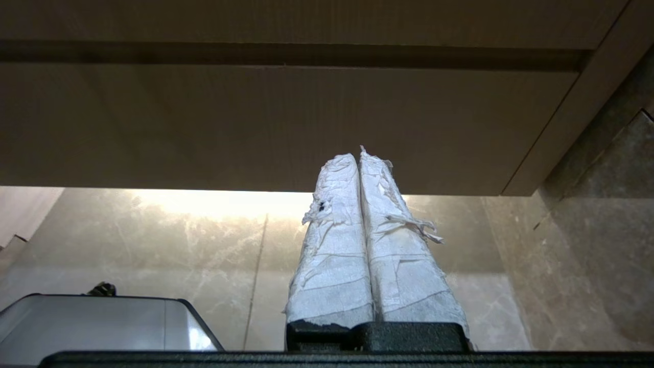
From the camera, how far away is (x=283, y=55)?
42.9 cm

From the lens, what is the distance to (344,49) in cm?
42.1

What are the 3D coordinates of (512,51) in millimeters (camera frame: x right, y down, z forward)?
(237, -172, 418)

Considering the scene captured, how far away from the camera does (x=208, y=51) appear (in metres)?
0.425

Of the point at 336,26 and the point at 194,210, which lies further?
the point at 194,210

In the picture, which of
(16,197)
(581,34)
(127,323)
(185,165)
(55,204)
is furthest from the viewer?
(55,204)

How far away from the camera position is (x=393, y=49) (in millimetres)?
418

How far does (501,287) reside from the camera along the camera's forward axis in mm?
752

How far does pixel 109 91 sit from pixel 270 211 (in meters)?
0.488

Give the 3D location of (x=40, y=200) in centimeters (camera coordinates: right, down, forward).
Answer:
(-76.0, 4.0, 85.0)

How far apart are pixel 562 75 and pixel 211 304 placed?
0.767 meters

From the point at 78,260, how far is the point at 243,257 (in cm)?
40.8

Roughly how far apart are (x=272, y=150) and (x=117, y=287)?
52.7cm

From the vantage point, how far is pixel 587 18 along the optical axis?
0.378 metres

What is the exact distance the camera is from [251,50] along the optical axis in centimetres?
42.3

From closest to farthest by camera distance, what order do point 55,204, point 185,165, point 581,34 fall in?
point 581,34
point 185,165
point 55,204

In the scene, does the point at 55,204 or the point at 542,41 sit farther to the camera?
the point at 55,204

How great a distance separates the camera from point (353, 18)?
0.386 meters

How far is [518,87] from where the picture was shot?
0.453m

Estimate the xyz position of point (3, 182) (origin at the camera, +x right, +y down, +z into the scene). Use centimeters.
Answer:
(-64.7, -0.4, 64.2)

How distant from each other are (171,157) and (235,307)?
35.9cm

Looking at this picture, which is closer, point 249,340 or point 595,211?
point 595,211

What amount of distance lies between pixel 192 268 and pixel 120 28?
55.2 centimetres
